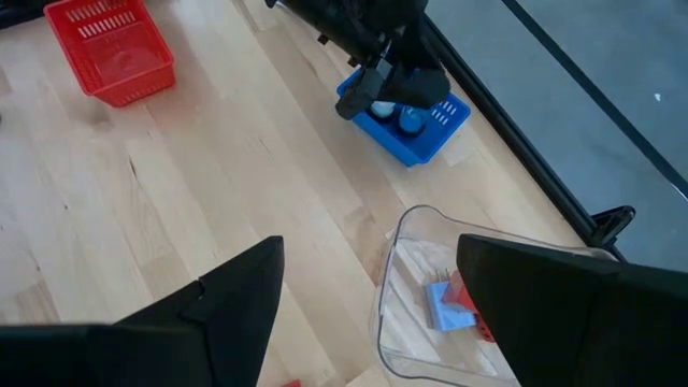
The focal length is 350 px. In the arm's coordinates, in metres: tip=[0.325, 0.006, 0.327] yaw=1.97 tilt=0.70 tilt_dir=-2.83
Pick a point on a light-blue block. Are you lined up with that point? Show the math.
Light-blue block: at (440, 306)
Going straight down, the gripper lands at: (330, 297)
Offset right in the image ≈ 0.130 m
Offset up in the image ≈ -0.010 m
Image right, in the arm's axes = (cos(yaw), sin(yaw)) = (cos(1.97), sin(1.97)) = (-0.389, 0.921)
Image up, in the arm's axes = (-sin(yaw), cos(yaw)) = (-0.921, -0.389)
Move = offset right × image right + offset up × image up = 0.130 × (-0.389, 0.921) + (-0.010) × (-0.921, -0.389) = (-0.041, 0.124) m
Goal = tip + move = (0.325, 0.006) + (-0.041, 0.124) = (0.284, 0.130) m
Length of the move = √((-0.041)² + 0.124²) = 0.131 m
Lined up (within 0.02 m)? 0.131 ≥ 0.02, so no
